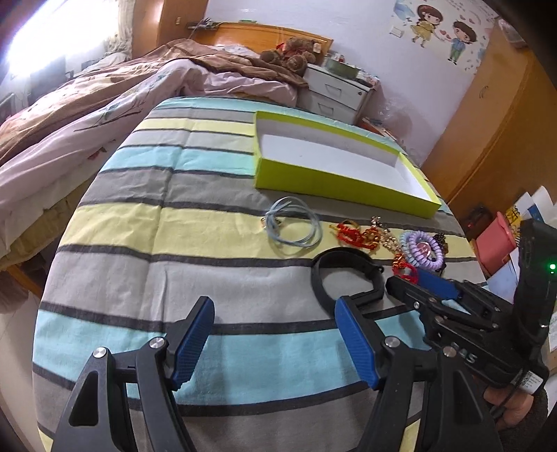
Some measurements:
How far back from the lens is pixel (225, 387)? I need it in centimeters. Around 10.0 cm.
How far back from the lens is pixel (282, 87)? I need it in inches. Around 35.3 in.
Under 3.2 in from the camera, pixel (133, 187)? No.
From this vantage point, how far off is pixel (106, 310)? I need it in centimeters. Around 10.1 cm.
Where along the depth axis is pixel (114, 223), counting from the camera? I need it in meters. Around 0.138 m.
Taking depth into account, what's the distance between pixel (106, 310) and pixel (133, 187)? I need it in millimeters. Around 118 mm.
